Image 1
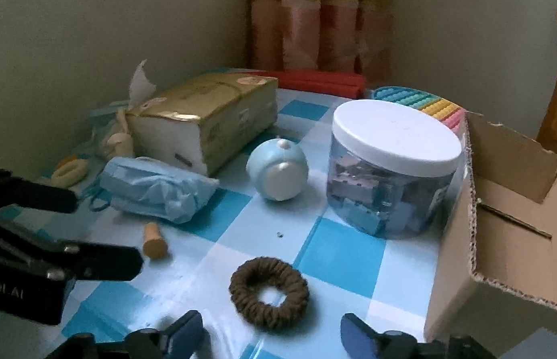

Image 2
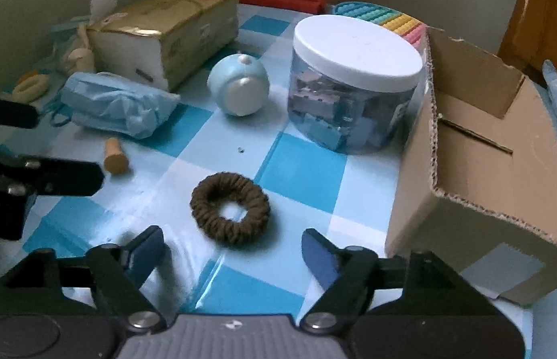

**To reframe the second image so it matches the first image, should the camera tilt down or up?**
Up

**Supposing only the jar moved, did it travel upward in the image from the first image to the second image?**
Yes

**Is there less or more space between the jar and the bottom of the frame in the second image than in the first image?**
More

